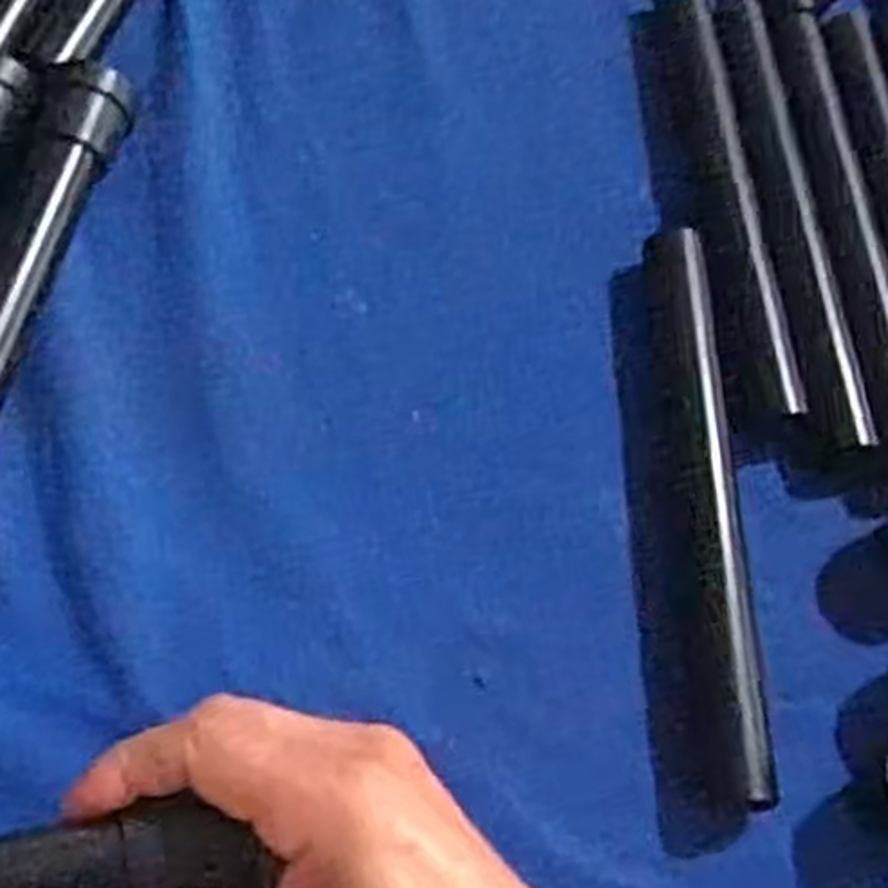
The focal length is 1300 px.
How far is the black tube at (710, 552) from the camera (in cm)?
46.8
